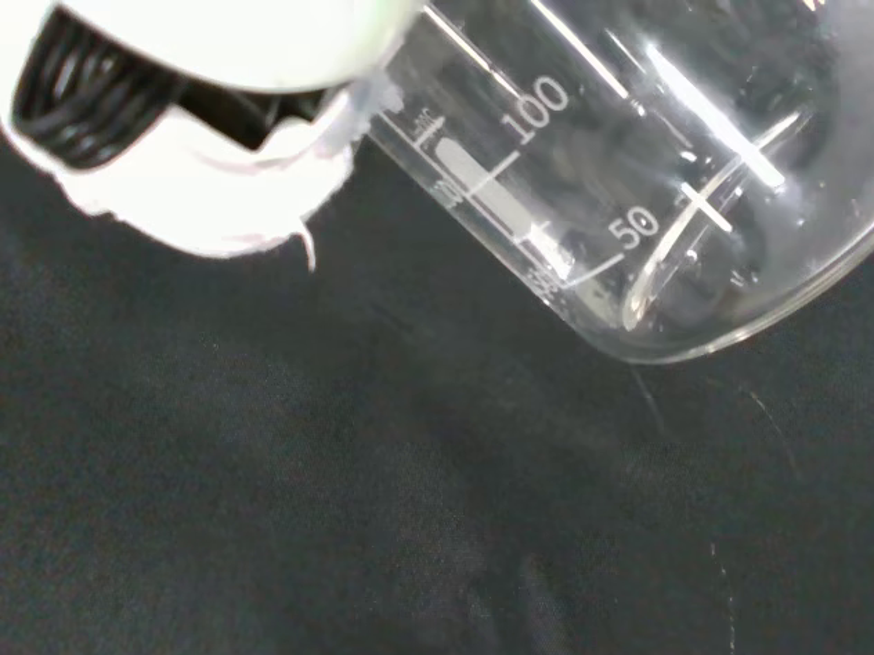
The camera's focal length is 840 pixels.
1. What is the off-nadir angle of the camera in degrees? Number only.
12
